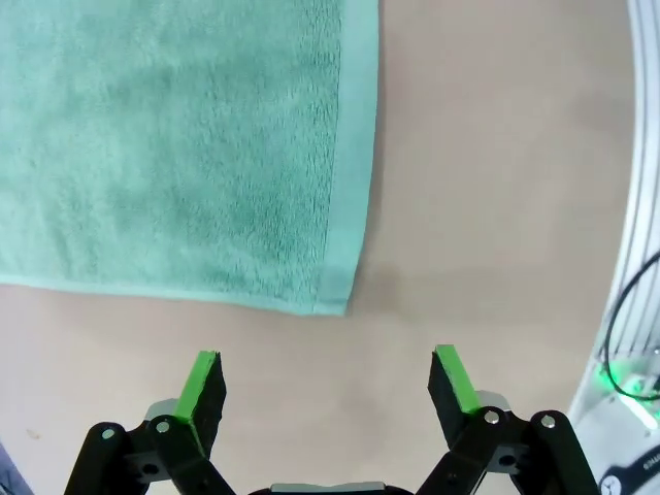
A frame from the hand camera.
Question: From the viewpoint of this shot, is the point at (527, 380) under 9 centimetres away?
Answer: no

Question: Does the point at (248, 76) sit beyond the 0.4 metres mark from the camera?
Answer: no

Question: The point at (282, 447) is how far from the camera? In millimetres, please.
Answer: about 241 millimetres

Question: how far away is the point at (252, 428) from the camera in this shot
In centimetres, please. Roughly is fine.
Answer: about 24 centimetres

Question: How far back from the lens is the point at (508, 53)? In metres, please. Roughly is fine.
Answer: about 0.16 metres

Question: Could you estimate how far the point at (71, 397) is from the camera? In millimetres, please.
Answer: about 245 millimetres

